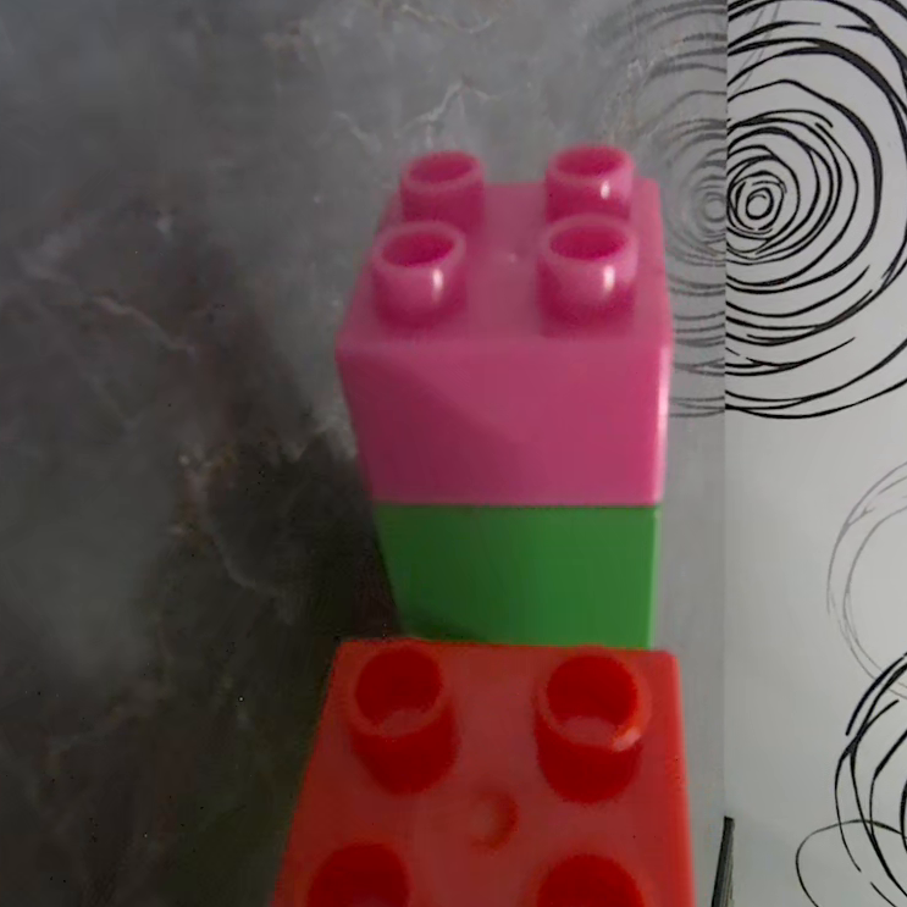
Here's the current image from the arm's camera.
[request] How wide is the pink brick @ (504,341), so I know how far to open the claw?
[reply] ~2.8 centimeters.
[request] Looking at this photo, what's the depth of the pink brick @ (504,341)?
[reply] ~7.0 centimeters.
